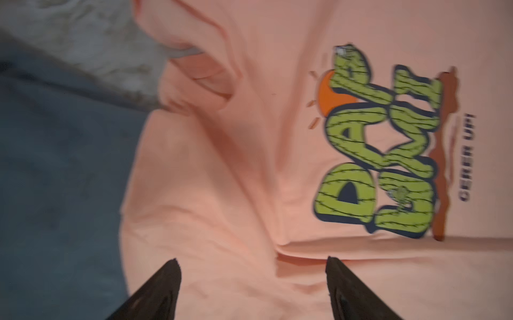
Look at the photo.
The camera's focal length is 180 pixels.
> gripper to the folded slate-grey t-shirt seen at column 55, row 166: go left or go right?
The answer is left.
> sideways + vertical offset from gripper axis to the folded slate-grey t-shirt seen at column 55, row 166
Move the gripper 15.5cm left and 2.5cm up.
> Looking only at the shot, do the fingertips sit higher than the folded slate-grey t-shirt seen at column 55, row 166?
No.
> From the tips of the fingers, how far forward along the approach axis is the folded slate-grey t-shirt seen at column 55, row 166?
About 6.9cm along the axis.
